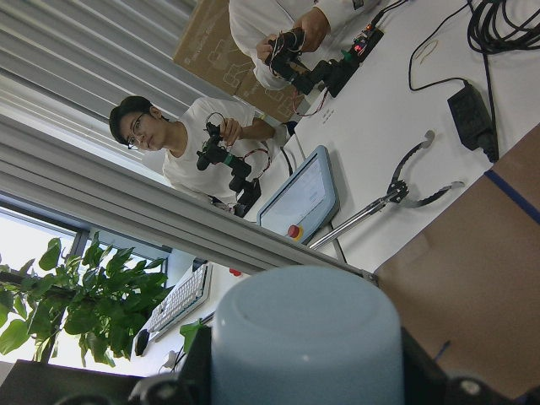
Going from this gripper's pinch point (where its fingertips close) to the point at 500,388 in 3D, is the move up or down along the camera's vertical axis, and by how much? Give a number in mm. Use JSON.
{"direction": "down", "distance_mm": 133}

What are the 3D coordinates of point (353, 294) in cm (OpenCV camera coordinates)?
(2.6, 2.9, 12.6)

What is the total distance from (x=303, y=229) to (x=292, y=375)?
0.794 metres

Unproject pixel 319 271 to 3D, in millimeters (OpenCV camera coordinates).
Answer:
(17, 25, 141)

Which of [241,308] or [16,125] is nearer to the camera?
[241,308]

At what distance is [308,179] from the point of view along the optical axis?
3.157 feet

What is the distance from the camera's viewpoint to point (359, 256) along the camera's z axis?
753 mm

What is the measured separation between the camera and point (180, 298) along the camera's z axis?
1.387 metres

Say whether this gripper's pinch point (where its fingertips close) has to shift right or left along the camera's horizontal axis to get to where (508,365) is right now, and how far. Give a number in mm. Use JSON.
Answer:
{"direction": "right", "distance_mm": 231}

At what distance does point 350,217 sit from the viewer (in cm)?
82.3

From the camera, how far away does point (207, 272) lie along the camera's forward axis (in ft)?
4.260

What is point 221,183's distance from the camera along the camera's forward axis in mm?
1634

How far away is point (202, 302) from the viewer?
125.7cm

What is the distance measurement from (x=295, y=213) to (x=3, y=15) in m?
3.069

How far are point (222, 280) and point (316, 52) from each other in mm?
781

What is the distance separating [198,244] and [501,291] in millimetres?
349

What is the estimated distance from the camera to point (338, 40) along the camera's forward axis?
1.261 m

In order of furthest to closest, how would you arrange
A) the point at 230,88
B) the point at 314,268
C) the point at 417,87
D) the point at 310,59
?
the point at 230,88, the point at 310,59, the point at 417,87, the point at 314,268

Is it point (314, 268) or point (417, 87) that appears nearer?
point (314, 268)

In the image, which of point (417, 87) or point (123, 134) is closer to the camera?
point (417, 87)

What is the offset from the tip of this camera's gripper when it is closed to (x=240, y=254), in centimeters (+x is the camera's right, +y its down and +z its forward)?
(-5.1, 0.8, 33.4)

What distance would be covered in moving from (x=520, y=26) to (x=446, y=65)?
144mm

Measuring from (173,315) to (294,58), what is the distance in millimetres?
938

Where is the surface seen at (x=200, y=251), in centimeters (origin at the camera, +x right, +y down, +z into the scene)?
(-8.7, 5.9, 48.0)

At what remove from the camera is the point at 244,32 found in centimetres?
142.7

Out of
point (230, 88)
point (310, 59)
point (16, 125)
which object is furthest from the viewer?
point (230, 88)

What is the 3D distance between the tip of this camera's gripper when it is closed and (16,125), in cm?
35.5
